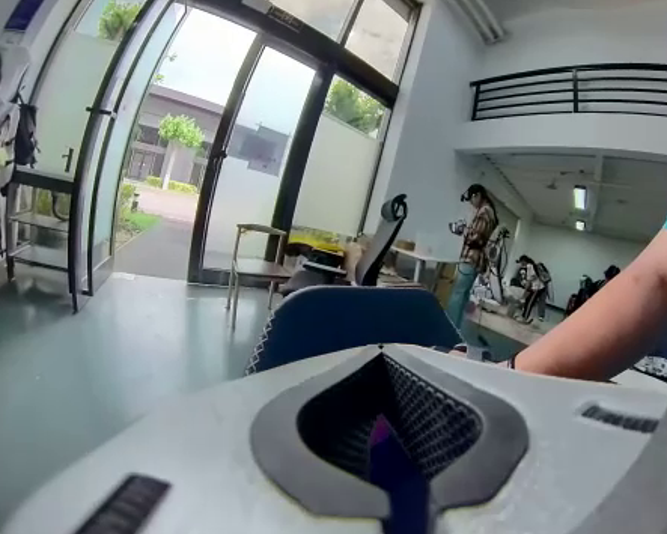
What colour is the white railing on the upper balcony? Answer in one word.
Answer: Black
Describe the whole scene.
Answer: The view is of a bright indoor space with tall glass doors and windows on the left, one of them open to a path and greenery outside. There are chairs in the middle, and people are standing or bending further back on the right, below a balcony. A pale surface with a dark-rimmed opening fills the foreground, and someone's bare arm reaches in from the right.
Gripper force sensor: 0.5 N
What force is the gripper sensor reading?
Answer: 0.5 N
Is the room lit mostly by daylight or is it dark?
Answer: Mostly by daylight
whats closer to the camera the chair located at (348, 310) or the spot at pixel (464, 124)
Answer: the chair located at (348, 310)
